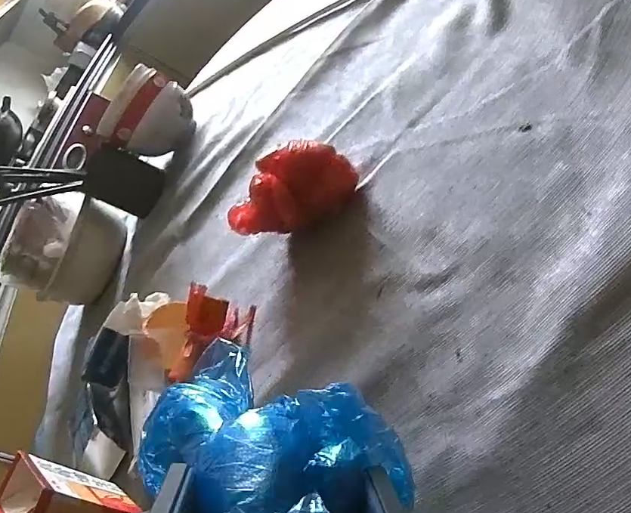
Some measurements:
Point to a blue bag, then give the depth in centimeters.
Answer:
(276, 479), 10.1 centimetres
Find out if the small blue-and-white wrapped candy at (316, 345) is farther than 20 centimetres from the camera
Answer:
This image doesn't seem to have a small blue-and-white wrapped candy in it.
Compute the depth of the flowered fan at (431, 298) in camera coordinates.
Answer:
I don't see any flowered fan in this image.
Distance of pixel (68, 446) from the lens?
Answer:
About 48.0 centimetres from the camera.
